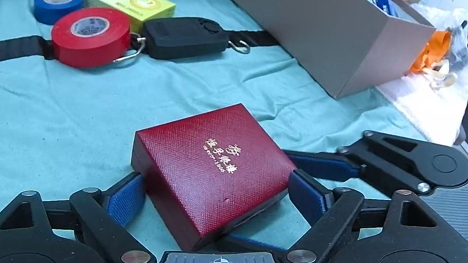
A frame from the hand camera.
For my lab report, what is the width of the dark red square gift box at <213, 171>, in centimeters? 7.5
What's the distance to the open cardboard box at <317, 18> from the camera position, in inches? 12.0
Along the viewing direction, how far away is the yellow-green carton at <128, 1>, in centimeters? 28.8
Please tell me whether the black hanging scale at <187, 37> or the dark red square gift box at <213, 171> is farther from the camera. black hanging scale
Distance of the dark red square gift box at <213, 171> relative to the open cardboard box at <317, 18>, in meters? 0.246
